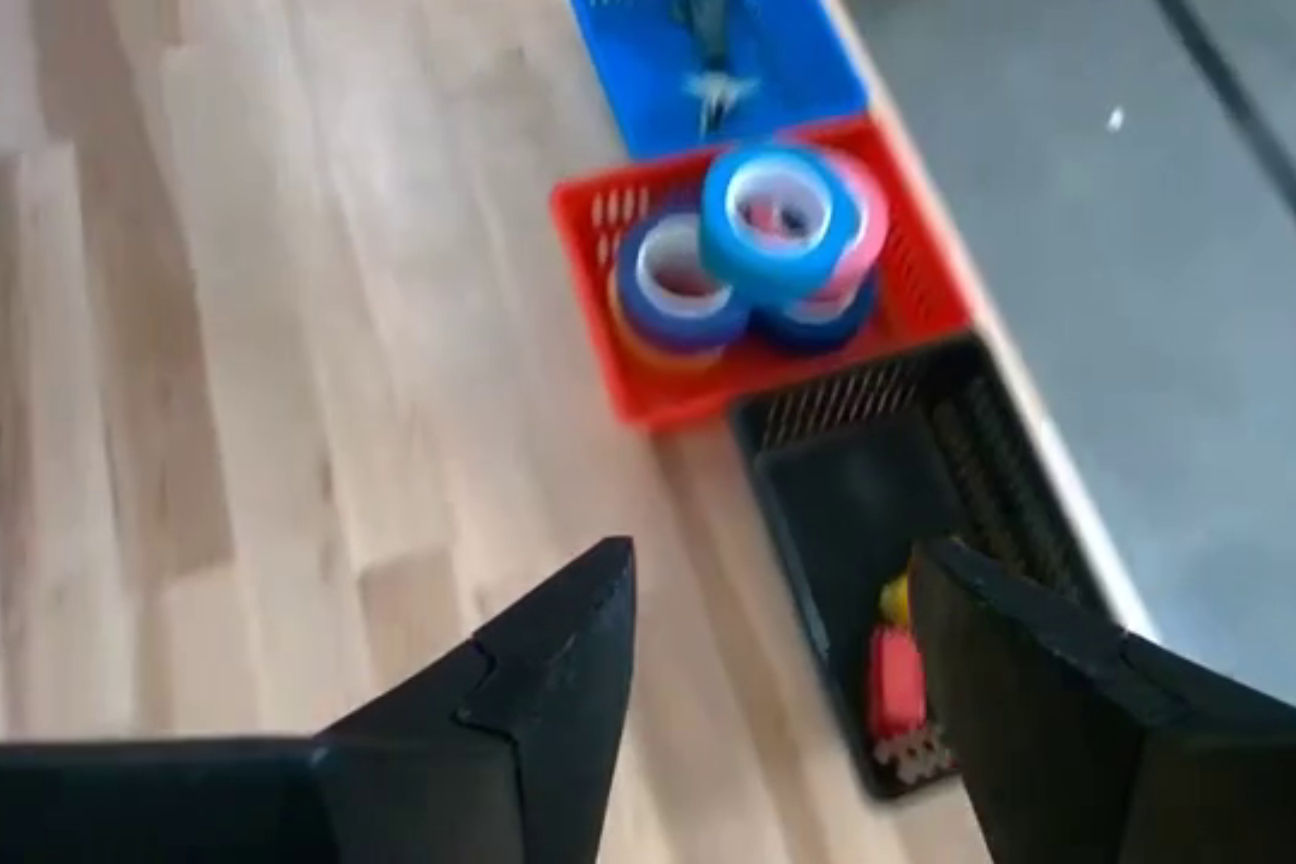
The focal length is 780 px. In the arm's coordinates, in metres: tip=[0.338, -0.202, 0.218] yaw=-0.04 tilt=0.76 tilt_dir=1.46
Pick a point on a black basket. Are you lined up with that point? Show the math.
Black basket: at (891, 459)
Going straight down, the gripper lands at: (700, 690)
Gap right in the image ≈ 0.085 m
Gap up in the image ≈ 0.099 m
Image right, in the arm's axes = (cos(yaw), sin(yaw)) = (cos(-0.04), sin(-0.04)) = (0.999, -0.040)
Image up, in the arm's axes = (-sin(yaw), cos(yaw)) = (0.040, 0.999)
Move = gap right × image right + gap up × image up = 0.085 × (0.999, -0.040) + 0.099 × (0.040, 0.999) = (0.089, 0.096) m
Target = tip + move = (0.338, -0.202) + (0.089, 0.096) = (0.427, -0.106) m
Distance to move = √(0.089² + 0.096²) = 0.131 m
Lined up (within 0.02 m)? 0.131 ≥ 0.02, so no
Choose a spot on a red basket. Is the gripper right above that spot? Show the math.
Red basket: at (603, 202)
Going straight down, the gripper lands at: (700, 690)
Gap right in the image ≈ -0.047 m
Gap up in the image ≈ 0.194 m
Image right, in the arm's axes = (cos(yaw), sin(yaw)) = (cos(-0.04), sin(-0.04)) = (0.999, -0.040)
Image up, in the arm's axes = (-sin(yaw), cos(yaw)) = (0.040, 0.999)
Move = gap right × image right + gap up × image up = -0.047 × (0.999, -0.040) + 0.194 × (0.040, 0.999) = (-0.039, 0.196) m
Target = tip + move = (0.338, -0.202) + (-0.039, 0.196) = (0.299, -0.006) m
Distance to move = √((-0.039)² + 0.196²) = 0.200 m
Lined up (within 0.02 m)? 0.200 ≥ 0.02, so no
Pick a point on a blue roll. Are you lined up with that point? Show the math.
Blue roll: at (778, 267)
Going straight down, the gripper lands at: (700, 690)
Gap right in the image ≈ 0.024 m
Gap up in the image ≈ 0.148 m
Image right, in the arm's axes = (cos(yaw), sin(yaw)) = (cos(-0.04), sin(-0.04)) = (0.999, -0.040)
Image up, in the arm's axes = (-sin(yaw), cos(yaw)) = (0.040, 0.999)
Move = gap right × image right + gap up × image up = 0.024 × (0.999, -0.040) + 0.148 × (0.040, 0.999) = (0.030, 0.147) m
Target = tip + move = (0.338, -0.202) + (0.030, 0.147) = (0.368, -0.055) m
Distance to move = √(0.030² + 0.147²) = 0.150 m
Lined up (within 0.02 m)? 0.150 ≥ 0.02, so no
